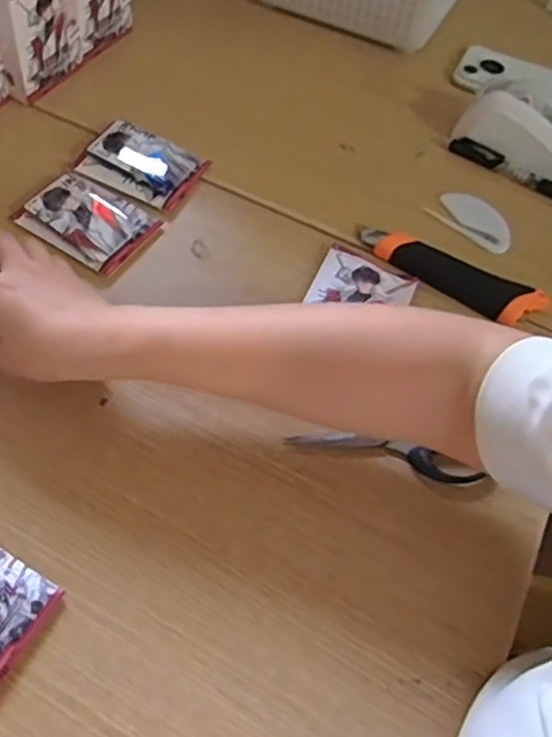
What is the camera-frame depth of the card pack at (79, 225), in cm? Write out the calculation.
Opposite edges: (37, 192), (136, 251)
Physical span across the view ≈ 9.2 cm
Apparent span = √((136 − 37)² + (251 − 192)²) = 115 px
Focal length ≈ 660 px
Depth = focal length × physical span / apparent span = 660 × 9.2 / 115 = 52.8 cm
